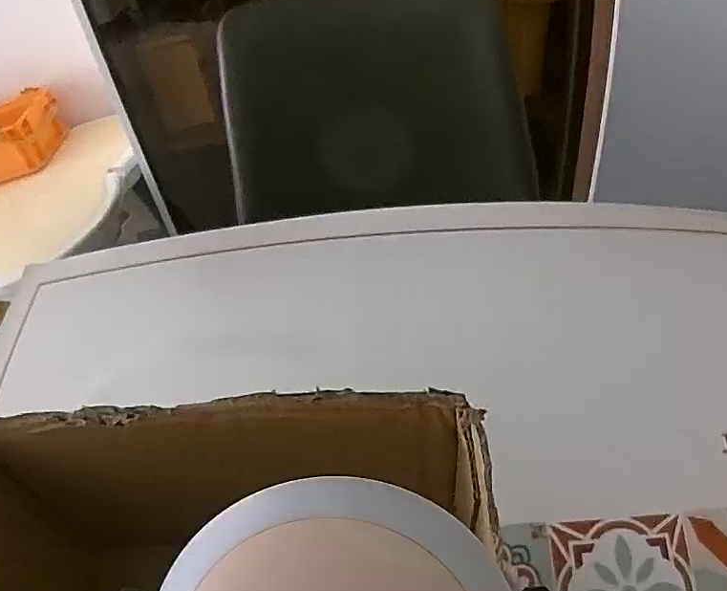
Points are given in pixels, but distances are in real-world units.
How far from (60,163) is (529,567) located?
1325 mm

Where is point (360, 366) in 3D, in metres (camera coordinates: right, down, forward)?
(-0.002, 0.050, 0.416)

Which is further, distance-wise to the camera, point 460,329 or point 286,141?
point 286,141

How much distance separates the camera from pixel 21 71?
125.5 centimetres

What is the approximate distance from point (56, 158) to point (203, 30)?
1.694ft

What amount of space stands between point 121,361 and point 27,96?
1.156 metres

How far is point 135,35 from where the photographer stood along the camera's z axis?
983 millimetres

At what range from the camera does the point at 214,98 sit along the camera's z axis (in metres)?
1.136

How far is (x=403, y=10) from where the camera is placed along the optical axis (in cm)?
71.3

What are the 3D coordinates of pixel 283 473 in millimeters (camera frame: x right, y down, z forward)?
(-33, 73, 234)

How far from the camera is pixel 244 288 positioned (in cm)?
48.6

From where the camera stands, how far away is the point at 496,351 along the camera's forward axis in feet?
1.354

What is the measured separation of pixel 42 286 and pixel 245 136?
0.345 metres

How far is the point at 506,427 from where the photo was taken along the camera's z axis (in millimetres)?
369

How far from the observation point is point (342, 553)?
0.089 m

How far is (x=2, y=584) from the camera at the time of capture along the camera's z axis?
0.734 ft

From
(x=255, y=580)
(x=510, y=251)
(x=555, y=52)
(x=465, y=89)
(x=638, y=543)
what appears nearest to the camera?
(x=255, y=580)

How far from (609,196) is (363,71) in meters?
0.553

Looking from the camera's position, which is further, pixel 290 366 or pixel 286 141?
pixel 286 141

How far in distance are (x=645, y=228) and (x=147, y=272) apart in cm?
45.4

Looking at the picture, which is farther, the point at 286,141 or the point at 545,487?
the point at 286,141

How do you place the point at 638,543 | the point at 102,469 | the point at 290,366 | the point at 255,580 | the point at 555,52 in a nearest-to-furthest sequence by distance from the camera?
the point at 255,580
the point at 102,469
the point at 638,543
the point at 290,366
the point at 555,52

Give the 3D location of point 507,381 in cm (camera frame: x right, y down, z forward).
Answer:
(9.9, 5.6, 39.4)
